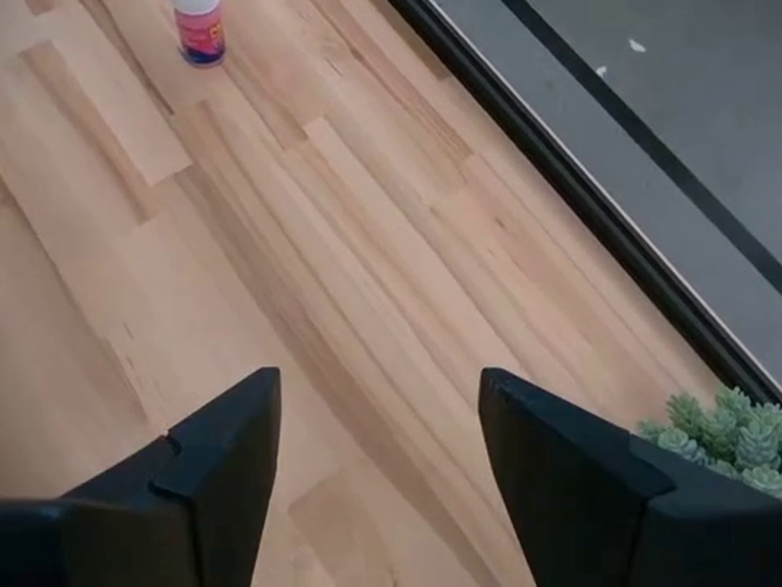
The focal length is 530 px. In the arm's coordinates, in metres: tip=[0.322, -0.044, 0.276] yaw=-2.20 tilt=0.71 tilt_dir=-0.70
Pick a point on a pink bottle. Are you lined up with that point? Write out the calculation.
Pink bottle: at (194, 30)
Going straight down, the gripper lands at: (325, 458)
Error right in the picture ≈ -0.116 m
Error up in the picture ≈ 0.334 m
Picture right, in the arm's axes = (cos(yaw), sin(yaw)) = (cos(-2.20), sin(-2.20)) = (-0.589, -0.808)
Picture up, in the arm's axes = (-sin(yaw), cos(yaw)) = (0.808, -0.589)
Move = error right * picture right + error up * picture up = -0.116 * (-0.589, -0.808) + 0.334 * (0.808, -0.589) = (0.338, -0.103) m
New position = tip + move = (0.322, -0.044) + (0.338, -0.103) = (0.660, -0.147) m
Distance to move = sqrt(0.338^2 + (-0.103)^2) = 0.353 m
Lined up (within 0.02 m)? 0.353 >= 0.02, so no
